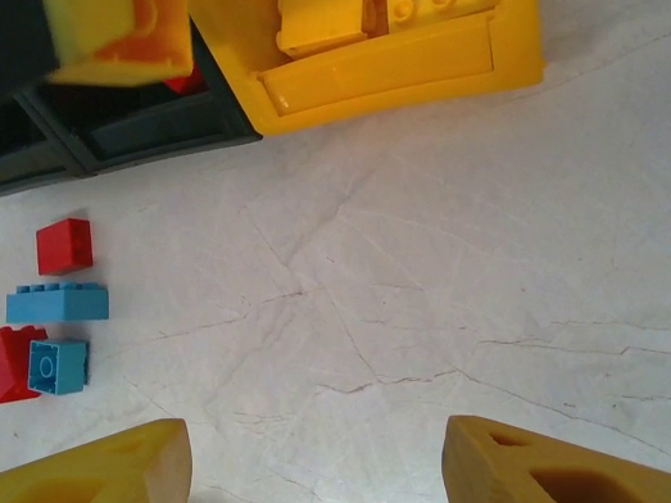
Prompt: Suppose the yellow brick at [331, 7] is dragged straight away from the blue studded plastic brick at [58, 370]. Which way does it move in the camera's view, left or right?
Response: right

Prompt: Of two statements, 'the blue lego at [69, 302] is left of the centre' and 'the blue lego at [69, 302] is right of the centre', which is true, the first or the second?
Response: the first

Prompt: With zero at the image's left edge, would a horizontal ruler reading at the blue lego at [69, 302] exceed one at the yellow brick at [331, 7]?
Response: no

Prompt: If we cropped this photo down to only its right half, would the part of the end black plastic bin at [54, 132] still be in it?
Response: no

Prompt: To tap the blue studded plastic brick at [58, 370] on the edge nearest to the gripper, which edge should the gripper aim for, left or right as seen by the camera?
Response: right

